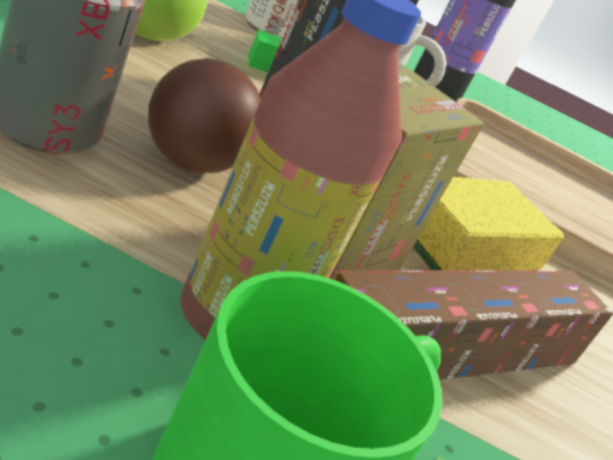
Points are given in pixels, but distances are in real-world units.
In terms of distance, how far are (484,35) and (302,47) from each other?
26.7 cm

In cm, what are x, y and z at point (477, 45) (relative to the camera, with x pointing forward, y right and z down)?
(74.2, 17.2, -18.6)

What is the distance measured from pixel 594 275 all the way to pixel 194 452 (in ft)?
1.39

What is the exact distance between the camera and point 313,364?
32.0cm

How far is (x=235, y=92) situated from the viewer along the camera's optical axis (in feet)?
1.44

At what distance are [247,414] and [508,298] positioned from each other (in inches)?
8.69

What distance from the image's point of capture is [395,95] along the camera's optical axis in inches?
12.22

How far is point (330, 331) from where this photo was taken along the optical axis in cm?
31.0

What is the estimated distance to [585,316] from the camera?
436 millimetres

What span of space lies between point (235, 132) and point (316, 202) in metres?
0.14

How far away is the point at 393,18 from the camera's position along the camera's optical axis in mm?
288

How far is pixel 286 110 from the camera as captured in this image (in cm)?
30.3

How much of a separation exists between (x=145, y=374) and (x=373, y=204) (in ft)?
0.43

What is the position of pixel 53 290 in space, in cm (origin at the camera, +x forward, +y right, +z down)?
(35.1, -11.5, 2.7)

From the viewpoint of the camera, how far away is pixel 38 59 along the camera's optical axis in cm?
39.4

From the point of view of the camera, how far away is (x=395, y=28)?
29.1cm

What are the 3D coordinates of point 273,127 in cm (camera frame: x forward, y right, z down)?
(30.9, -1.4, -4.2)
